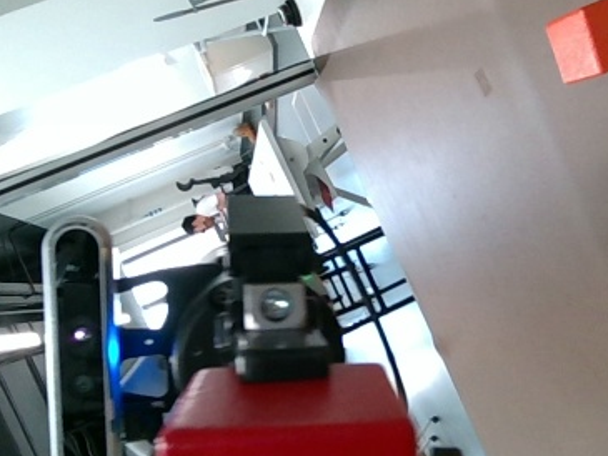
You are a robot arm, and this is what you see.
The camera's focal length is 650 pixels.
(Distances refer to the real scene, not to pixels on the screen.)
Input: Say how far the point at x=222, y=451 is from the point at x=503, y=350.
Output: About 935 mm apart.
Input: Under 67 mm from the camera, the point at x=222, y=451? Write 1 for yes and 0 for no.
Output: 0
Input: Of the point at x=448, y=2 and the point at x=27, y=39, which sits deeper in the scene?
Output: The point at x=27, y=39 lies farther out.
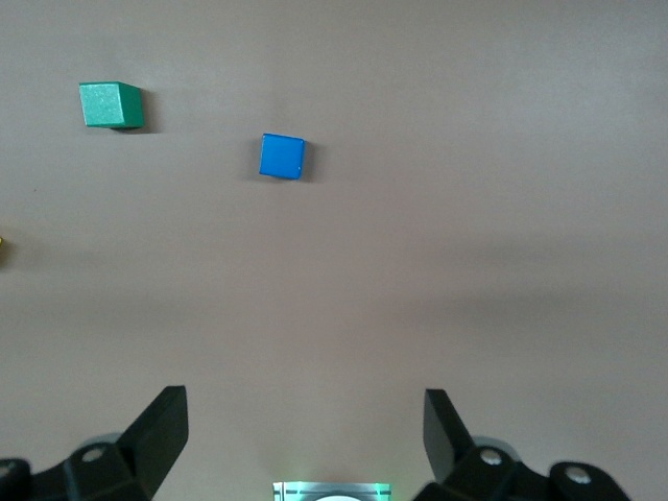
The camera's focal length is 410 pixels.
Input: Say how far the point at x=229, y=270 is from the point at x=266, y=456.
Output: About 320 mm apart.
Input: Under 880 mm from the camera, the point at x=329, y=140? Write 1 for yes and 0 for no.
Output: 1
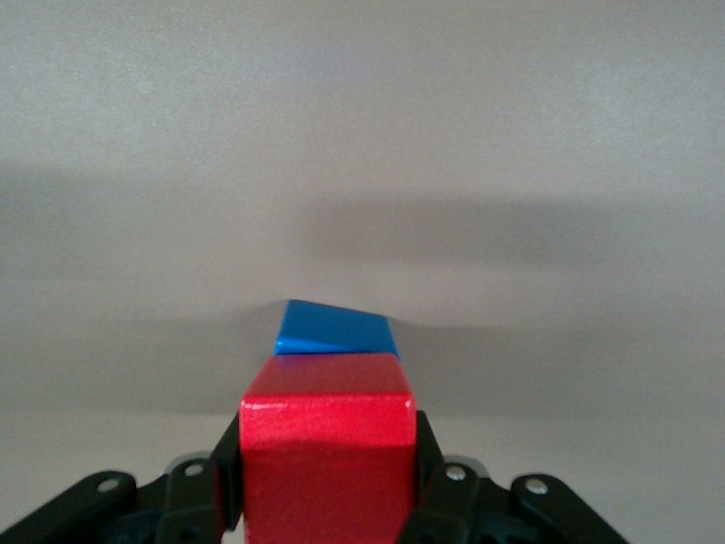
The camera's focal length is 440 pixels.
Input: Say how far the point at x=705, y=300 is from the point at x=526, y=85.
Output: About 149 mm apart.
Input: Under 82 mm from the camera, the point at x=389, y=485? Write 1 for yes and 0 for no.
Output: 0
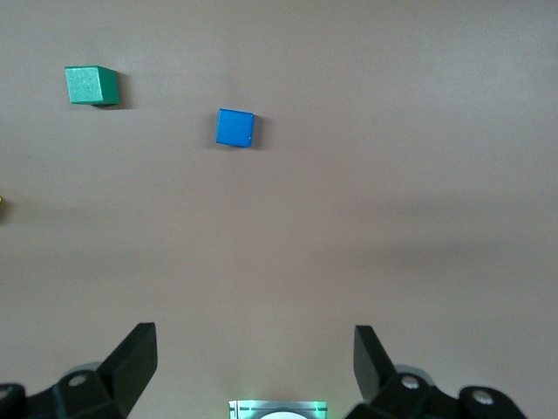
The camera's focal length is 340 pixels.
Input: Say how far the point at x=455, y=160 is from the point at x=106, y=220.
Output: About 597 mm apart.
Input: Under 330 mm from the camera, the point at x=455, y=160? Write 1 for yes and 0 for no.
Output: 0
